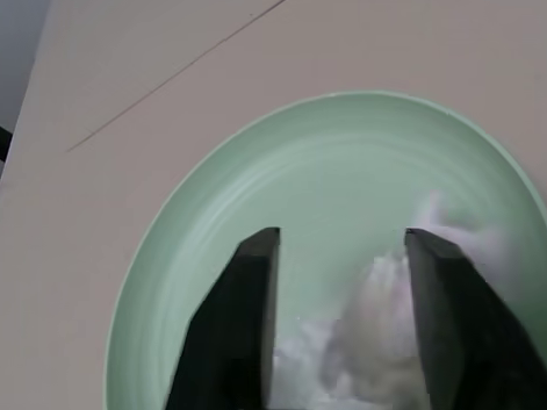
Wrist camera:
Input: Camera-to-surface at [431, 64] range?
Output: 228 millimeters
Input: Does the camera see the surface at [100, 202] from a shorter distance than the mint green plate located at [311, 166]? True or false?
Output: False
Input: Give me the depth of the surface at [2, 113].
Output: 1487 millimeters
